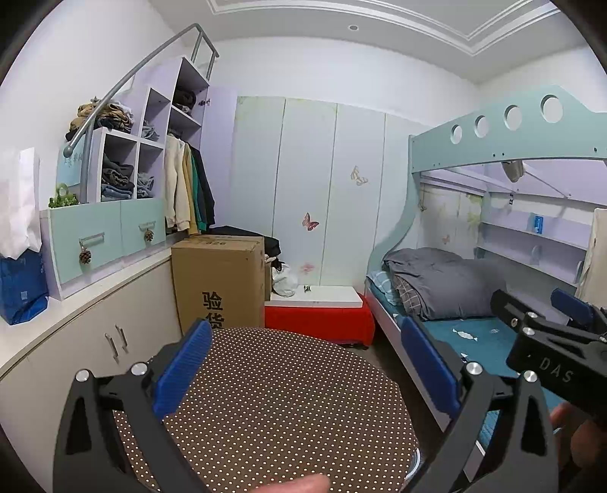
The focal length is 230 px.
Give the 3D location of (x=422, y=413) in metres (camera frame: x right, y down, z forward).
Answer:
(0.674, 0.917, 0.971)

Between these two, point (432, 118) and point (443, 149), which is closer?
point (443, 149)

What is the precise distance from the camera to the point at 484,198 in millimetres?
1719

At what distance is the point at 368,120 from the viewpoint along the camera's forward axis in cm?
159.8

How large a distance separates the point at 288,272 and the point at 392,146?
1297 mm

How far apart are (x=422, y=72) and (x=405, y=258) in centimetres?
178.8

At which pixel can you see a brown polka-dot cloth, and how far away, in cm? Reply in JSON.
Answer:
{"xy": [273, 410], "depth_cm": 35.6}

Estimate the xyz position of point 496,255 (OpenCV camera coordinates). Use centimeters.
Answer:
(171.4, 2.6, 156.4)

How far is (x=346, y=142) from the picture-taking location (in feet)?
5.375

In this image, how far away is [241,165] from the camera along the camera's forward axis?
1639 mm

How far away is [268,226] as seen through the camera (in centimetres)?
176.3

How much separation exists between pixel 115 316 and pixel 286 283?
114.9 cm

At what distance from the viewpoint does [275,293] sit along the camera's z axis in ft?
5.430

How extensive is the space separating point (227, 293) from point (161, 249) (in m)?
0.469

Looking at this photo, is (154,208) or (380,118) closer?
(154,208)

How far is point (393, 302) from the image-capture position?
4.826 feet

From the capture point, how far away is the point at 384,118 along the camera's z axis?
159.4 centimetres
